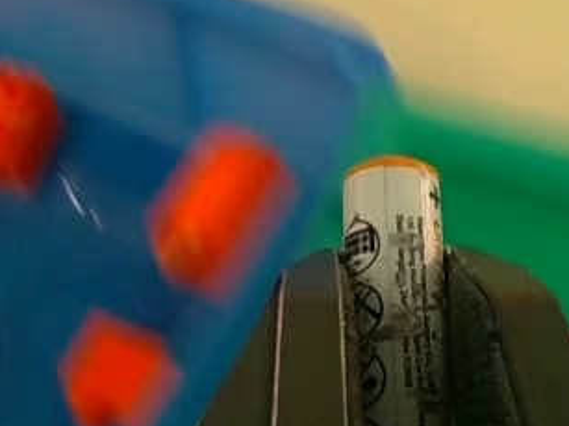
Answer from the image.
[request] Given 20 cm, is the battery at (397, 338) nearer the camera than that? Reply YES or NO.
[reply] YES
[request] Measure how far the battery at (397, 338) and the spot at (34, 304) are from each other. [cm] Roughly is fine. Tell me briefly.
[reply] Around 14 cm, point to point.
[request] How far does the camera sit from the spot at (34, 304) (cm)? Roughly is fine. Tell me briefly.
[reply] Looks like 20 cm.
